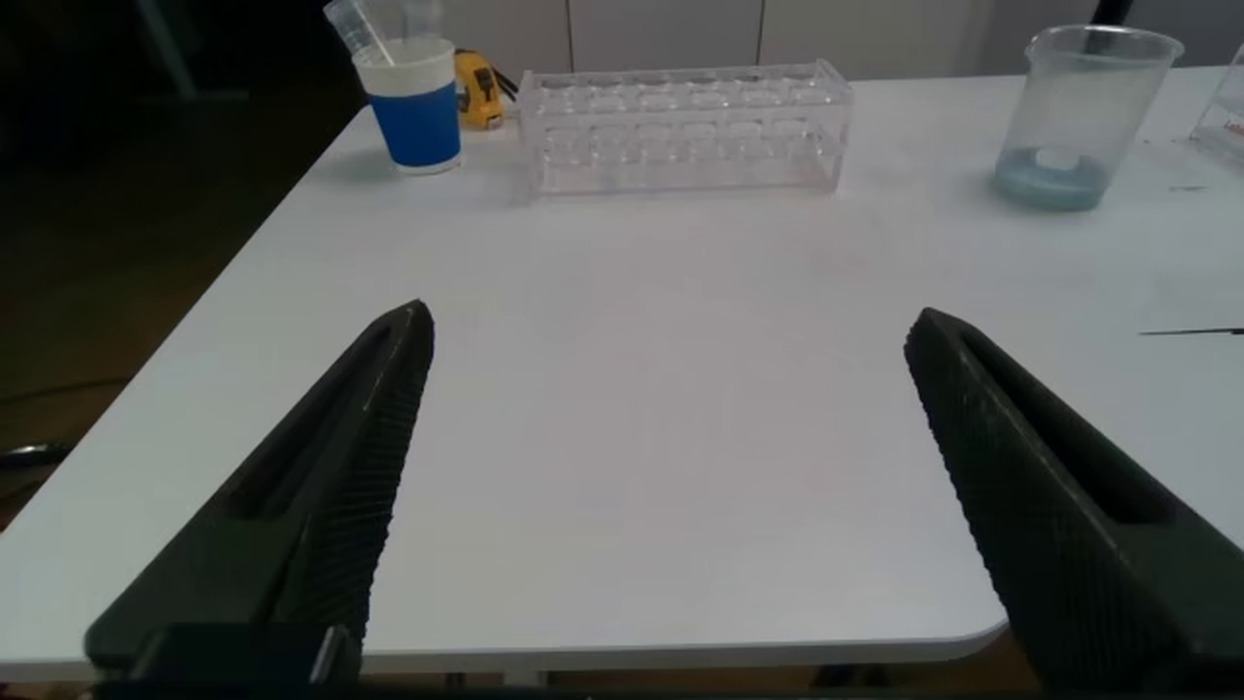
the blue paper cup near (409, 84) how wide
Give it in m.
Around 0.064m across.
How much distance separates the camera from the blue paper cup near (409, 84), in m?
Depth: 0.473m.
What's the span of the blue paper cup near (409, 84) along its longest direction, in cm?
I'd guess 10.1cm.
